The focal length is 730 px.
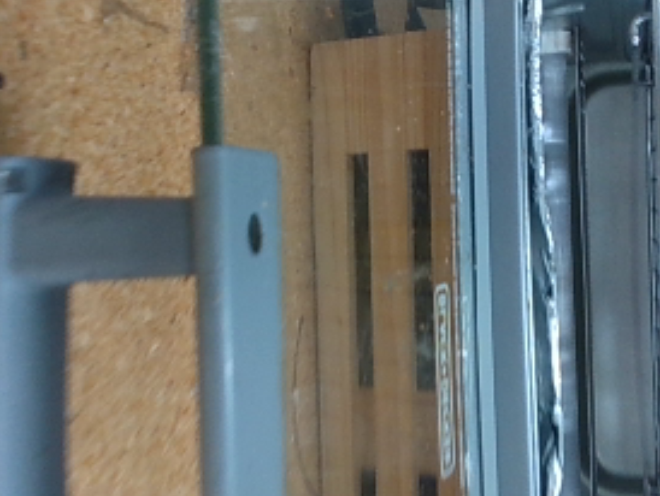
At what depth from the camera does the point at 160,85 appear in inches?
8.16

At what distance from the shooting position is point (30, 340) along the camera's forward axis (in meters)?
0.124

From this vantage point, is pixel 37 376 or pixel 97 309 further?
pixel 97 309

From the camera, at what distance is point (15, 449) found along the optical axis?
0.402 feet

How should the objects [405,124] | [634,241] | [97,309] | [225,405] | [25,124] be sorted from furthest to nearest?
[634,241] > [405,124] > [97,309] > [25,124] > [225,405]

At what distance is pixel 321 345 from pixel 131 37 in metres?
0.122

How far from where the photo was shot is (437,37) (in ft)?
0.847

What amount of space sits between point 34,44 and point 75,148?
0.025m

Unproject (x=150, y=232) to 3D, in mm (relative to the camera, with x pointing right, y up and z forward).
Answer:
(-28, 2, 118)

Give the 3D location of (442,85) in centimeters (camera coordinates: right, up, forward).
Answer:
(3.9, 5.7, 25.8)

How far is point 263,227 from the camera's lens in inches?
4.84

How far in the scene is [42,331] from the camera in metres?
0.126

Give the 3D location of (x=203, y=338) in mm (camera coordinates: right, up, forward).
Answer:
(-19, -14, 113)

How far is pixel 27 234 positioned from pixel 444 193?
0.161 metres

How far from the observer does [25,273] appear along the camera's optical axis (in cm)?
12.2

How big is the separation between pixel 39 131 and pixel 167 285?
0.060 metres

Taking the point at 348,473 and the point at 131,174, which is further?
the point at 348,473

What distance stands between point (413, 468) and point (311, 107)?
0.133 m

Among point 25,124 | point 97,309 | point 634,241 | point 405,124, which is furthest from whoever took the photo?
point 634,241

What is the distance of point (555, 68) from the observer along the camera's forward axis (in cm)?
36.6

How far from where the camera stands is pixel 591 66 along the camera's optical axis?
0.439 m

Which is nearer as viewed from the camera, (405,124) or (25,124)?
(25,124)

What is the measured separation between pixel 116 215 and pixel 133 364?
8.6cm
